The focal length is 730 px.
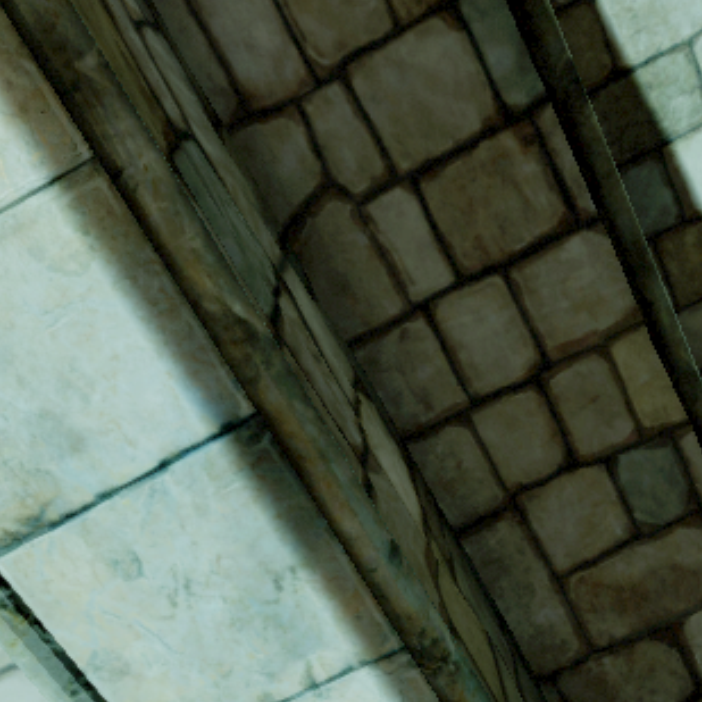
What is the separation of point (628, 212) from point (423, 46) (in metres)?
0.80

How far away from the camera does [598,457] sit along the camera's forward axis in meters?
2.52

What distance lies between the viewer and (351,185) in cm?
212

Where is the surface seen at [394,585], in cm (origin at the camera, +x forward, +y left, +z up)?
(137, -8, -42)

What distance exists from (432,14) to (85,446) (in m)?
1.46

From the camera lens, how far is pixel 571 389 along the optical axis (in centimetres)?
242

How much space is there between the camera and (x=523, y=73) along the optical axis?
204 centimetres

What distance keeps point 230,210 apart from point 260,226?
0.25 metres

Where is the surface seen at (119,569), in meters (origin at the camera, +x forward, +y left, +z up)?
(1.36, 0.42, -0.39)

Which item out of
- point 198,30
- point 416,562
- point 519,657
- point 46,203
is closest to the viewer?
point 46,203

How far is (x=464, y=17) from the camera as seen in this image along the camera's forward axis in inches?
77.4

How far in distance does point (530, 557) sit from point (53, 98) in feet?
7.36

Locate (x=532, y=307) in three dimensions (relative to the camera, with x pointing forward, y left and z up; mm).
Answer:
(2308, -578, 146)

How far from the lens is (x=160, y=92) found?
57.0 inches

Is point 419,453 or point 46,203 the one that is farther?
point 419,453

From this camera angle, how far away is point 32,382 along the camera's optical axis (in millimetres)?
1218

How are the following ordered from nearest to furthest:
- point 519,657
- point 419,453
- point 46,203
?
point 46,203 → point 419,453 → point 519,657

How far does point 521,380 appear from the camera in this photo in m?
2.40

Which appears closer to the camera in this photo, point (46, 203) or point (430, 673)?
point (46, 203)

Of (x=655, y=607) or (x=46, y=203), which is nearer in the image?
(x=46, y=203)

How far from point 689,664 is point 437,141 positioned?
224cm

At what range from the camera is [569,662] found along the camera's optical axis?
112 inches

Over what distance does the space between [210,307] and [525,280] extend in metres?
1.37
